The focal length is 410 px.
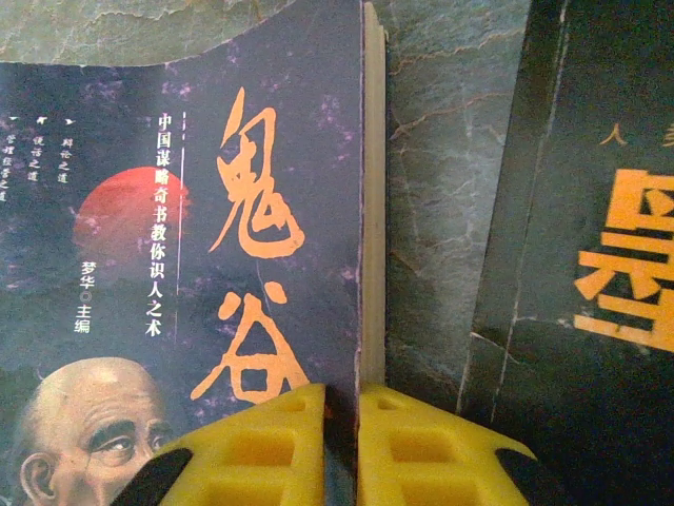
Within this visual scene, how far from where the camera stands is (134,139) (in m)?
0.12

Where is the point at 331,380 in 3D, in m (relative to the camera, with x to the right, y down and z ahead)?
(-0.002, 0.028, 0.089)

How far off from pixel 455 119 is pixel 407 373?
0.06 m

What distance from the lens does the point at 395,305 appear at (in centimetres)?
10.1

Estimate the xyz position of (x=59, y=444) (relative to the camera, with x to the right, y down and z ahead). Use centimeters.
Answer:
(-8.4, 5.8, 12.2)

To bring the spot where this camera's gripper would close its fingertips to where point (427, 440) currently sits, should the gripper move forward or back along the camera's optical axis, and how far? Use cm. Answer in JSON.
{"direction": "back", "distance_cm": 2.3}

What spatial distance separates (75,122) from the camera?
0.427 ft

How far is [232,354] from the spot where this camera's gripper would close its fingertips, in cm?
3.2

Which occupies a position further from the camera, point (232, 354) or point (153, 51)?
point (153, 51)

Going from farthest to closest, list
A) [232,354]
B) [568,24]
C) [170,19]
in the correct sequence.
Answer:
[170,19] → [232,354] → [568,24]

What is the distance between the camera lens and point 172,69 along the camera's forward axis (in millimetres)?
121

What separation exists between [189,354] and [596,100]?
0.11m

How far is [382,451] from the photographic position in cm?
6.3

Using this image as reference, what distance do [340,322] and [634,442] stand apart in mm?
56

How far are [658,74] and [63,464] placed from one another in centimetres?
17.3

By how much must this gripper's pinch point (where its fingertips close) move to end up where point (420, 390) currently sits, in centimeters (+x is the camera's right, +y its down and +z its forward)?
(1.8, -0.2, 0.4)

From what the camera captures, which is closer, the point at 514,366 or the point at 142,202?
the point at 514,366

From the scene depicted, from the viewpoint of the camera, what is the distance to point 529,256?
8.4 cm

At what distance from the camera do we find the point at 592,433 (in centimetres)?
7.2

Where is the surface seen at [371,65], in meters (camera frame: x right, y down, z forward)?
(0.006, -0.040, 0.089)

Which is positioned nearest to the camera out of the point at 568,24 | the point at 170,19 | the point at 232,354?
the point at 568,24

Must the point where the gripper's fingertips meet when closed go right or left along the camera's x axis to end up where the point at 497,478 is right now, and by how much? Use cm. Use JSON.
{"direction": "right", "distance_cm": 2.1}

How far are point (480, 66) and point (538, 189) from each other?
0.098ft

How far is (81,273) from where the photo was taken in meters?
0.13

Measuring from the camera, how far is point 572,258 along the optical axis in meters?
0.08

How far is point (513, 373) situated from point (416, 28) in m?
0.08

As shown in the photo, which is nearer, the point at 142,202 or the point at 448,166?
the point at 448,166
